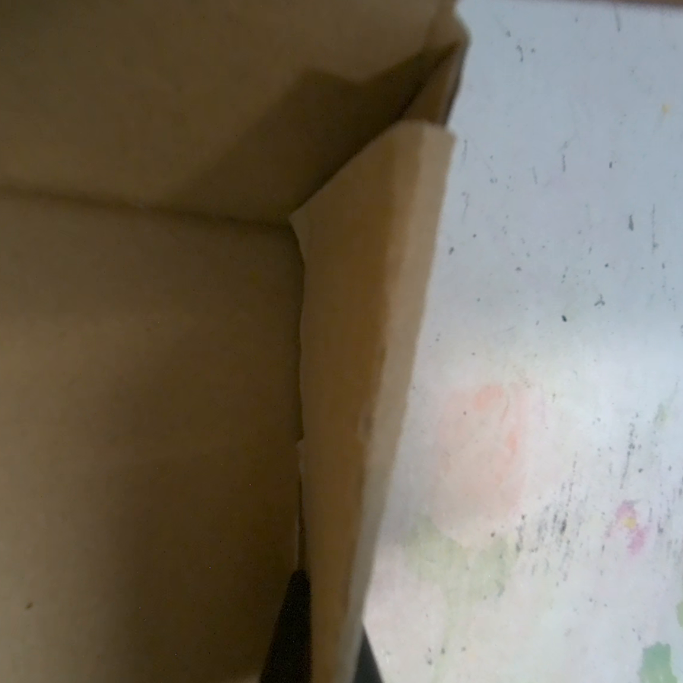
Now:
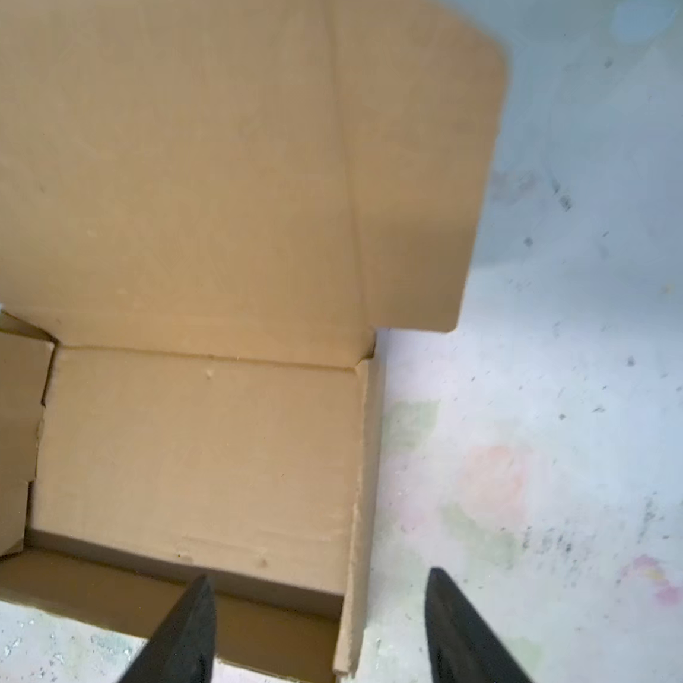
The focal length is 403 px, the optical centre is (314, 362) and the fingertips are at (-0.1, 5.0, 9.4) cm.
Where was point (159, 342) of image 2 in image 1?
out of view
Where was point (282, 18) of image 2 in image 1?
out of view
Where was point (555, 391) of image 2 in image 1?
[558, 274]
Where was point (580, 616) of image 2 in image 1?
[569, 615]
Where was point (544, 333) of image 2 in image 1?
[549, 163]
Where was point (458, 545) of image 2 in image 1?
[432, 593]
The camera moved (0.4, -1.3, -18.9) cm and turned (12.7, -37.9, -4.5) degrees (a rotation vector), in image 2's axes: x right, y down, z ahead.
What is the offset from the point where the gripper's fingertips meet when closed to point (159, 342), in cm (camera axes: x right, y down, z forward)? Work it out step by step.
Match in image 1: out of view, so can't triangulate
Estimated depth ≈ 30.2 cm
Right of the camera = (x - centre x) · depth / focal length = (159 - 314) · 30.2 / 403 = -11.6 cm
Down from the camera = (y - centre y) · depth / focal length = (342 - 362) · 30.2 / 403 = -1.5 cm
Offset = (right, down, depth) - fingertips = (-11.6, -1.5, 30.2) - (-0.1, 5.0, 9.4) = (-11.5, -6.5, 20.8) cm
Would closing now pinch that exact spot? no
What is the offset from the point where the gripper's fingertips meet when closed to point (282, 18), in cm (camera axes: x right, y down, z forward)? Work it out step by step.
Match in image 1: out of view, so can't triangulate
Estimated depth ≈ 10.7 cm
Right of the camera ≈ -0.9 cm
Down from the camera ≈ -8.6 cm
Offset = (right, down, depth) - fingertips = (-0.9, -8.6, 10.7) - (-0.1, 5.0, 9.4) = (-0.8, -13.6, 1.3) cm
Would closing now pinch that exact spot? no
